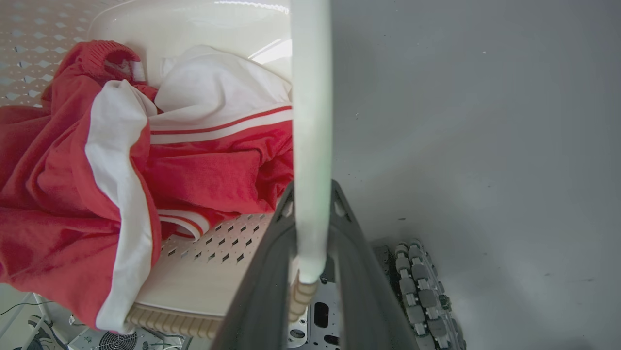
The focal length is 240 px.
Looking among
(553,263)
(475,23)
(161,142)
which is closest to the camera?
(161,142)

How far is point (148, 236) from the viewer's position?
0.159 meters

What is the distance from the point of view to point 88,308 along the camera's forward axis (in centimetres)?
14.4

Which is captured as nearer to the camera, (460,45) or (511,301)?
(460,45)

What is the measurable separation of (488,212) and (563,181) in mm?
113

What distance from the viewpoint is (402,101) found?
1.229 feet

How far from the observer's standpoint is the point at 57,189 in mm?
164

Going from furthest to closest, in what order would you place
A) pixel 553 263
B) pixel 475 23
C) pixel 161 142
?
pixel 553 263
pixel 475 23
pixel 161 142

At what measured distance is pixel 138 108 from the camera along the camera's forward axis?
0.174 meters

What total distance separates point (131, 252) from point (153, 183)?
6.0 centimetres

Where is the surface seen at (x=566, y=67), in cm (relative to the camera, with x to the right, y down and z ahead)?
(34.6, -14.2, 30.2)

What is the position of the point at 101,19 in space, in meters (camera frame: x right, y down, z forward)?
(-0.212, -0.157, 0.234)

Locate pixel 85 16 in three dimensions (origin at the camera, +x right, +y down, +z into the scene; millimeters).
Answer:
(-224, -158, 228)

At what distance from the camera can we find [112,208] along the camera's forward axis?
154 mm

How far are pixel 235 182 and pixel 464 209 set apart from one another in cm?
40.2

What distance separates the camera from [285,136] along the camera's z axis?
0.745 feet

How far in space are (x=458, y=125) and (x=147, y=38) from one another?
1.381 ft

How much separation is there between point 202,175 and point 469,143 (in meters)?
0.384

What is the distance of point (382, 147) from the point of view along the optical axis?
16.09 inches

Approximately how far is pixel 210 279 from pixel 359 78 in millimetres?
342

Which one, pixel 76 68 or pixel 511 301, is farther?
pixel 511 301

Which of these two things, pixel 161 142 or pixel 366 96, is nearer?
pixel 161 142

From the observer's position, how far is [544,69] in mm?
310
